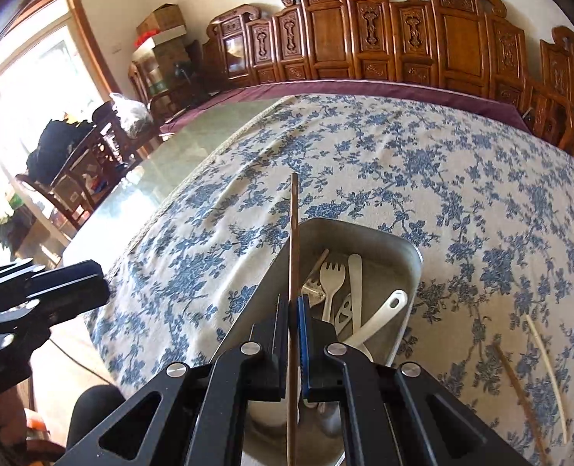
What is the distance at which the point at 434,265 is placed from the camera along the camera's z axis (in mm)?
216

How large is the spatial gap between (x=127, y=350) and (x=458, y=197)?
0.497 meters

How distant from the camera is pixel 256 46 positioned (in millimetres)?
1197

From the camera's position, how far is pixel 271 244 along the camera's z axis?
0.958 ft

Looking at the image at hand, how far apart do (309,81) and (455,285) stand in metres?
1.285

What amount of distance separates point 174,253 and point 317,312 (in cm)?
23.7

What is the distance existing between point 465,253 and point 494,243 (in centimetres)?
5.1

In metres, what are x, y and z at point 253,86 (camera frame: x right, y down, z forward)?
(-0.226, -0.987, 1.366)

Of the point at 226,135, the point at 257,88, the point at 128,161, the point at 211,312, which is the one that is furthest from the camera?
the point at 257,88

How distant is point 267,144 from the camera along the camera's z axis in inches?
18.38

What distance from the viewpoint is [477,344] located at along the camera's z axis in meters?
0.150

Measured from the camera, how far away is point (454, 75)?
717 mm

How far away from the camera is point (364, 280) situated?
0.228 metres

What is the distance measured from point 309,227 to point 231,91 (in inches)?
63.33

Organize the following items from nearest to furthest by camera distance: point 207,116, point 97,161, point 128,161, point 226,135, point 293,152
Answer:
point 293,152 < point 226,135 < point 207,116 < point 97,161 < point 128,161

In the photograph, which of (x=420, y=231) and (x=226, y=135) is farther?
(x=226, y=135)

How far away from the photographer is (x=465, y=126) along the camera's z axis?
14.55 inches

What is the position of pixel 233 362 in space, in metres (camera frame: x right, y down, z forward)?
(-0.018, 0.043, 0.070)

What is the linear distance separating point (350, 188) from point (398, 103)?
36.6 centimetres

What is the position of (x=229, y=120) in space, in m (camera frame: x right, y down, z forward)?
(-0.177, -0.345, 0.654)

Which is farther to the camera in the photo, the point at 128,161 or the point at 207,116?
the point at 128,161

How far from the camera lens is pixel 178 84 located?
54.60 inches

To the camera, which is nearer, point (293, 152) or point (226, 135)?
point (293, 152)
